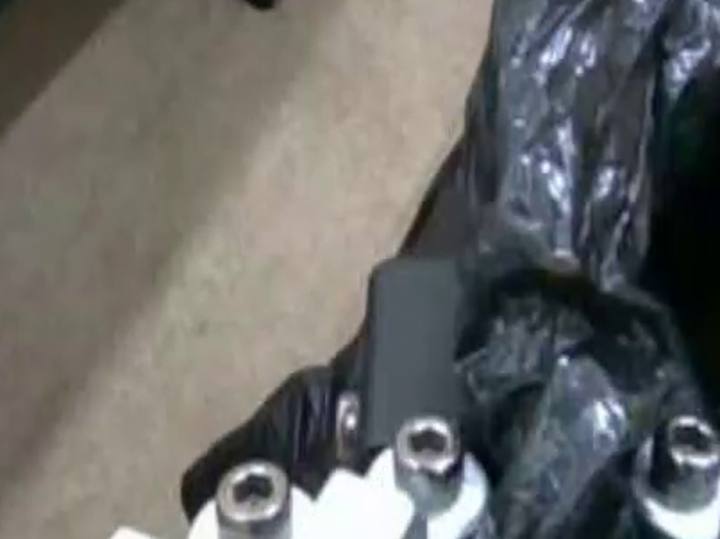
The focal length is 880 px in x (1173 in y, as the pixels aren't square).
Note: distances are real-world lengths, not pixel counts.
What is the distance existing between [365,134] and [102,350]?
9.71 inches

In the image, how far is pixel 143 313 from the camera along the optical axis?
59.4cm

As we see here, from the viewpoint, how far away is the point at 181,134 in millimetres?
686

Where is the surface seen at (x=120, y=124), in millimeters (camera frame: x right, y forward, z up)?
(-182, 686, 84)

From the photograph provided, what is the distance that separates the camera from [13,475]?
20.64 inches

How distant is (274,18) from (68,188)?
222 mm

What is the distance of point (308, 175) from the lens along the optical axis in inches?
26.77

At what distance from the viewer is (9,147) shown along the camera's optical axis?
0.659 m

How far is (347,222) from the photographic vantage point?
2.155ft

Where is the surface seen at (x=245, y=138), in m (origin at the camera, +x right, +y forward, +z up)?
(-0.088, 0.694, 0.077)

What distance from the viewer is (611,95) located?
12.4cm

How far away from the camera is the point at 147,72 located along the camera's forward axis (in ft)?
2.360

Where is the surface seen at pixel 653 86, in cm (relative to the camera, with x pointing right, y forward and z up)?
(4.3, 12.7, 2.0)

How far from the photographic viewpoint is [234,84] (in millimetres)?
724

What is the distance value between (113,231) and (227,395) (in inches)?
5.28

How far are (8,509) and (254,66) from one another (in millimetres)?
341

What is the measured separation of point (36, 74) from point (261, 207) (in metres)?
0.205
